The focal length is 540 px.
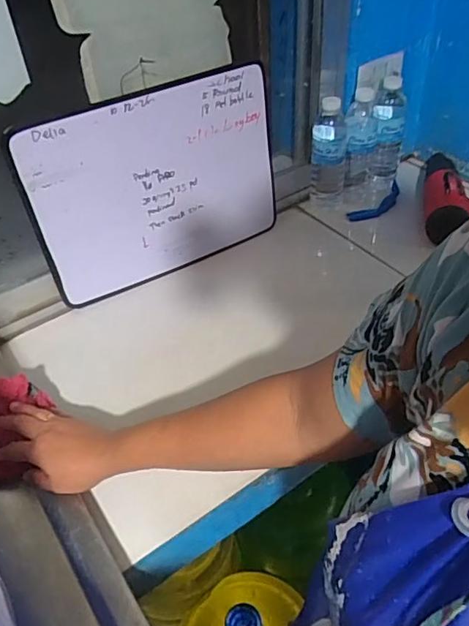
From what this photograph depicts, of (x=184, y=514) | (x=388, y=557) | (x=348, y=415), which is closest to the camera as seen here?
(x=388, y=557)

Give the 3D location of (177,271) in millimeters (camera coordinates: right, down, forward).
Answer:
(-96, -70, 907)

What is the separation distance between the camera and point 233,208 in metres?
0.903

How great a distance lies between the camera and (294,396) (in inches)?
18.62

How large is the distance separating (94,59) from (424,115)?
2.142 feet

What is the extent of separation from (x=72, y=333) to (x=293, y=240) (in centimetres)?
41.3

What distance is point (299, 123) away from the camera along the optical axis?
1.049 metres

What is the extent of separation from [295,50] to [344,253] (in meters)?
0.403

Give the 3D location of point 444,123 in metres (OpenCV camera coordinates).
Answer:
(0.403, -0.364, 1.017)

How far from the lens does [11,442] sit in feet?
1.970

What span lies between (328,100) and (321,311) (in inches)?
14.09

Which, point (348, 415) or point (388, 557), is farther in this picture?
point (348, 415)

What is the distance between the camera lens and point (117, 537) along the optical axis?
1.912 ft

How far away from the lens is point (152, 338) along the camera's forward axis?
2.630ft

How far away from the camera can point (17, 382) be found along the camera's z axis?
0.645m

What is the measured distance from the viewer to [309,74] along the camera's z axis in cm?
98.5

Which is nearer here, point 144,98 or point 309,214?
point 144,98

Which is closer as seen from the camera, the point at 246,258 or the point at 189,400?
the point at 189,400

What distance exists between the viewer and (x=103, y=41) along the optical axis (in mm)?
673

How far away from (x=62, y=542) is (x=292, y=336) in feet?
1.333

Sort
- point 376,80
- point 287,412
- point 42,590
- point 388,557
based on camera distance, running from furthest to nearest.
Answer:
point 376,80 > point 42,590 > point 287,412 > point 388,557

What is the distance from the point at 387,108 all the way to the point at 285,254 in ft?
1.076

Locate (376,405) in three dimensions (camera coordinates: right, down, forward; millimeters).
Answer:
(100, 65, 378)
